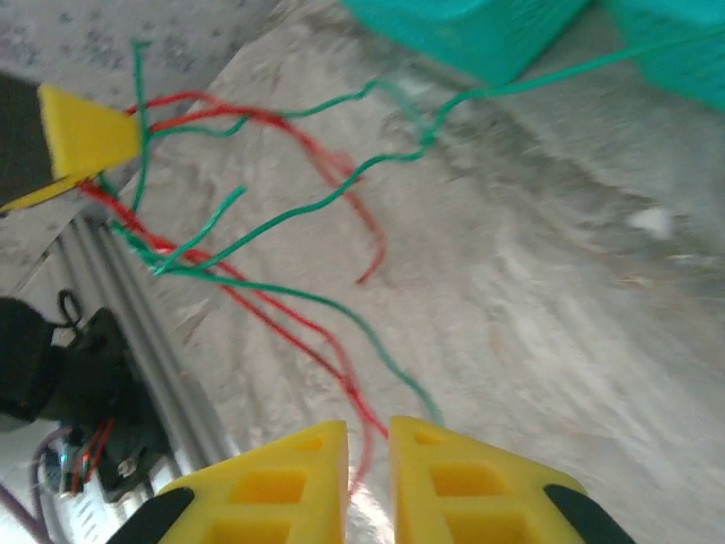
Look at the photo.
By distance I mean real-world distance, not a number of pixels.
Say how far the point at x=373, y=494 is from the point at x=450, y=294. Answer in a sentence.
The real-world distance between the point at x=373, y=494 and the point at x=450, y=294 is approximately 133 millimeters.
dist the point at x=225, y=87 to the point at x=297, y=349? Answer in a sentence.
In the real scene, the point at x=225, y=87 and the point at x=297, y=349 are separated by 373 millimeters, point to point.
Say the depth of the point at x=400, y=59. Answer in a sentence.
The camera sees the point at x=400, y=59 at a depth of 408 millimeters.
How far off is the point at x=552, y=486 from whoever took this picture? Answer in a sentence.
Relative to the camera, the point at x=552, y=486 sits at a depth of 63 millimeters.
What's the z-distance of the point at x=450, y=294 from the camera? Answer in a sentence.
The point at x=450, y=294 lies at roughly 292 millimeters from the camera.
